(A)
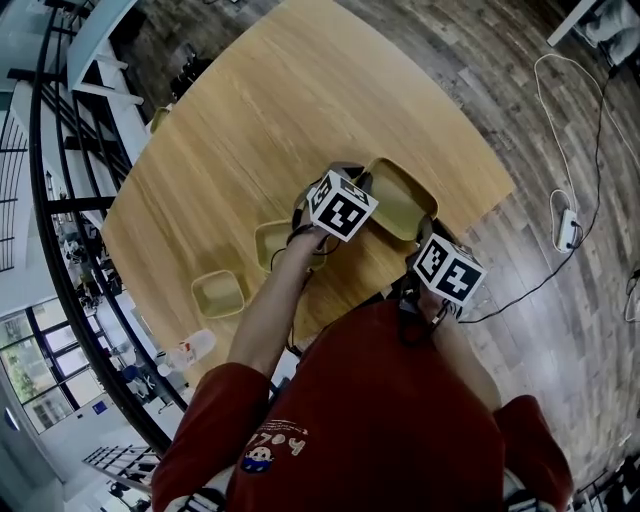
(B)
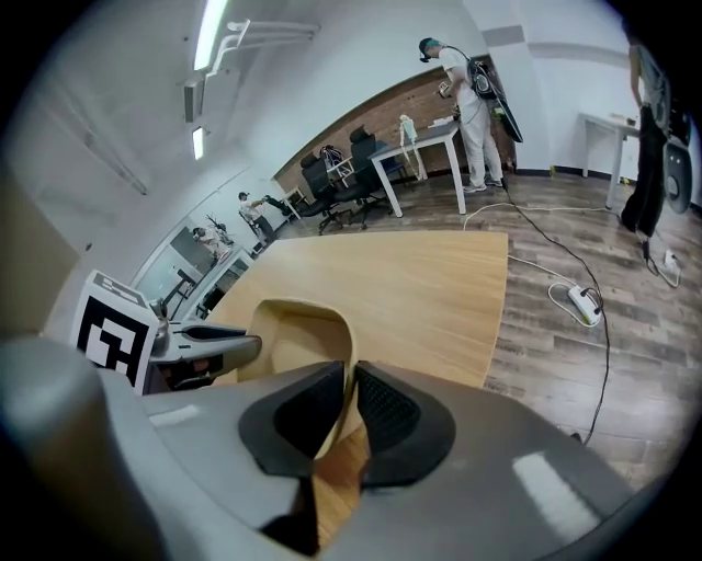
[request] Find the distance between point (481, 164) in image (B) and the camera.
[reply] around 1.13m
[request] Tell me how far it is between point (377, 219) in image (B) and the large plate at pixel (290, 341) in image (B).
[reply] around 1.97m
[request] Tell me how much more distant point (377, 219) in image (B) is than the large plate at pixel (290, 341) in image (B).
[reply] around 1.76m
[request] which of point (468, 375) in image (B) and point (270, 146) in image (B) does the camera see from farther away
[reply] point (270, 146) in image (B)
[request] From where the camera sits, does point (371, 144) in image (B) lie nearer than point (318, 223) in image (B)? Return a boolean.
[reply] true
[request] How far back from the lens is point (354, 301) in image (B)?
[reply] around 0.22m
